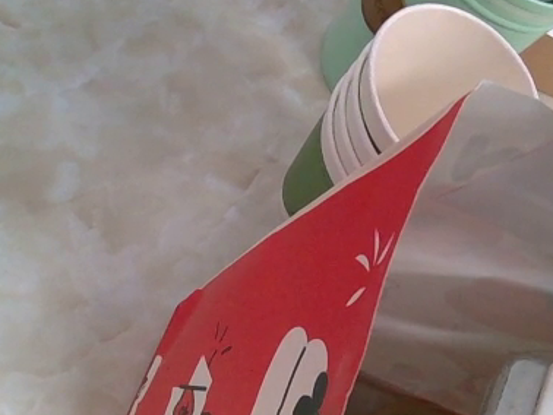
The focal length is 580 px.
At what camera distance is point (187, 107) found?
0.375m

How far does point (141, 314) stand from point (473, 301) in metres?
0.200

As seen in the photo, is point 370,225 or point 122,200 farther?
point 122,200

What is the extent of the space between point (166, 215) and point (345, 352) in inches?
10.38

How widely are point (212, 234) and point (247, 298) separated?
19.6 centimetres

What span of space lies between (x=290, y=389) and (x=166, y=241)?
0.790 ft

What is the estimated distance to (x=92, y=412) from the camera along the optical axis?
0.304 metres

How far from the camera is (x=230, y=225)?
1.182 ft

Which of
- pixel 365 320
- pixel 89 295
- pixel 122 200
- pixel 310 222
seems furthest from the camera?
pixel 122 200

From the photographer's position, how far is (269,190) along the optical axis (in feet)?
1.232

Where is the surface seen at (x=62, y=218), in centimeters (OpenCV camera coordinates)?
(-11.8, 0.7, 33.1)

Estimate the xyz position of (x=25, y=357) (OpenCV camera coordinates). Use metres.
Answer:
(-0.129, 0.078, 0.303)

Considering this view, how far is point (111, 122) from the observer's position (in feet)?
1.170

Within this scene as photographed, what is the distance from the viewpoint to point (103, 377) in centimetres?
31.1

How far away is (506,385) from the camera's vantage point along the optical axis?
0.125 m

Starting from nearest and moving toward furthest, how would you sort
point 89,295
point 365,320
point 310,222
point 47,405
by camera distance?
point 365,320 → point 310,222 → point 47,405 → point 89,295

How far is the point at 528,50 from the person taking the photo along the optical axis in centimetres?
43.5

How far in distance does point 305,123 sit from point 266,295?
0.265m

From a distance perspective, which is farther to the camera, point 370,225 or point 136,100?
point 136,100

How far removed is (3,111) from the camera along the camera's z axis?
1.111ft

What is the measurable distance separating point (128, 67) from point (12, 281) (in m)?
0.146

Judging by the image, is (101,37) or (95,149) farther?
(101,37)

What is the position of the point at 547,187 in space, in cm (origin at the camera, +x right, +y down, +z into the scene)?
(7.1, -0.5, 14.5)
